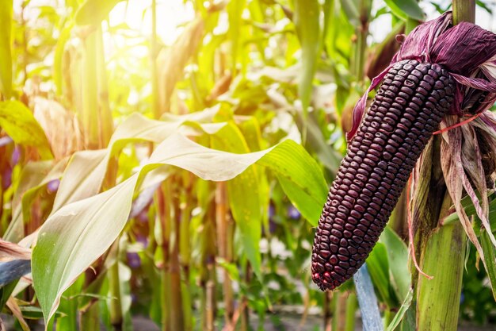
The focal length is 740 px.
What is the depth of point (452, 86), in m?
0.609
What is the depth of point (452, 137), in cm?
63.0
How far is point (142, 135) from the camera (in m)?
0.801
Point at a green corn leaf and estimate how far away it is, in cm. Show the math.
Location: (112, 213)
Opposite edges: (34, 270), (288, 141)
Size in pixels = sqrt((288 - 34)^2 + (270 - 141)^2) = 285 px
Real size: about 25.0 cm
Depth = focal length * real size / size in pixels = 740 * 25.0 / 285 = 64.9 cm
